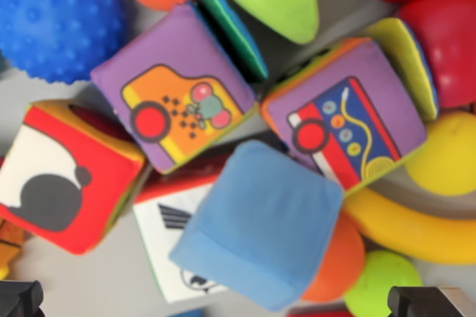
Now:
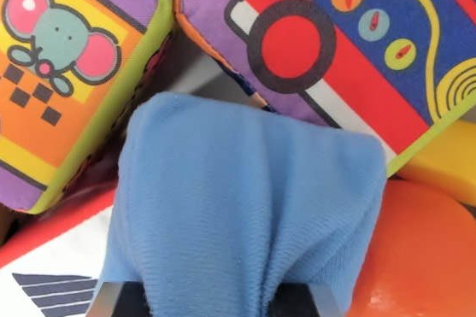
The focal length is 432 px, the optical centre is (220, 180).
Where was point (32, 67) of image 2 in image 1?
[193, 114]
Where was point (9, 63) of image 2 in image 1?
[185, 109]
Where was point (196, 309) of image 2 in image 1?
[237, 229]
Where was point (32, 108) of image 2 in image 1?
[186, 130]
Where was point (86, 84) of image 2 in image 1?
[212, 127]
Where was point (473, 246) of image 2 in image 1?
[356, 254]
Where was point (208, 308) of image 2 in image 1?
[241, 230]
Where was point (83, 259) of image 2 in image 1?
[178, 201]
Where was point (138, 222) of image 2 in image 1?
[222, 190]
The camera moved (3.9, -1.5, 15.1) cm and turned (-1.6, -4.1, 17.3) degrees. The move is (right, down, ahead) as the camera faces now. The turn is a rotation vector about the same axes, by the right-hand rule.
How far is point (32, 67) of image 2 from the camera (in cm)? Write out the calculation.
In image 1: (193, 114)
Lens distortion: small
With the camera's turn undone = (193, 114) rotated by (1.6, 4.1, -17.3) degrees = (203, 108)
Shift in x = 203 - 32 = 171 px
Pixels from centre = 203 - 220 = -17 px
Depth = (focal length * move right - pixels from centre * move ahead) / shift = (432 * 3.9 - (-17) * 15.1) / 171 = (1684.8 - (-256.7)) / 171 = 1941.5 / 171 = 11.4 cm
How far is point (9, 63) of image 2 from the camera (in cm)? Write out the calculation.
In image 1: (185, 109)
Lens distortion: small
With the camera's turn undone = (185, 109) rotated by (1.6, 4.1, -17.3) degrees = (194, 106)
Shift in x = 194 - 9 = 185 px
Pixels from centre = 194 - 220 = -26 px
Depth = (focal length * move right - pixels from centre * move ahead) / shift = (432 * 3.9 - (-26) * 15.1) / 185 = (1684.8 - (-392.6)) / 185 = 2077.4 / 185 = 11.2 cm
